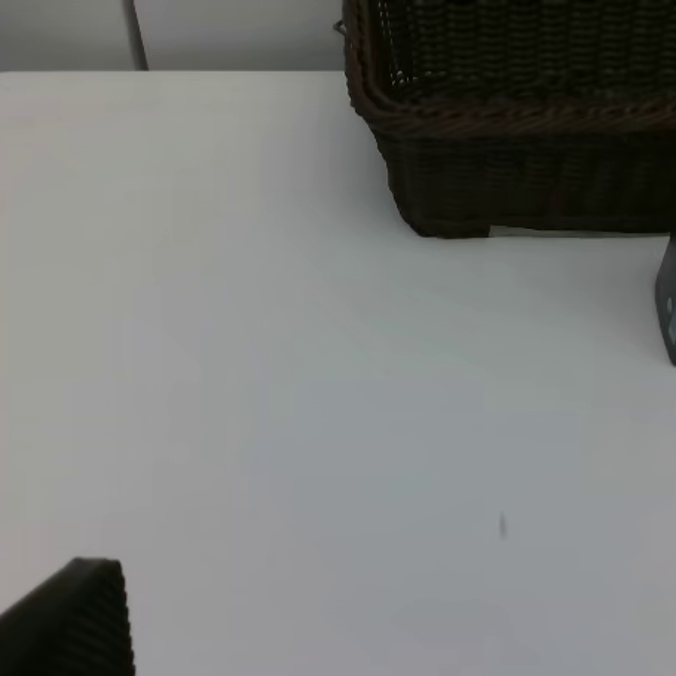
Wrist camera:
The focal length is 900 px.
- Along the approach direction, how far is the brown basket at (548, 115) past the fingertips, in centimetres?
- 36.5 cm
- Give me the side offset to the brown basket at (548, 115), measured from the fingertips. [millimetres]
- Right: 75 mm
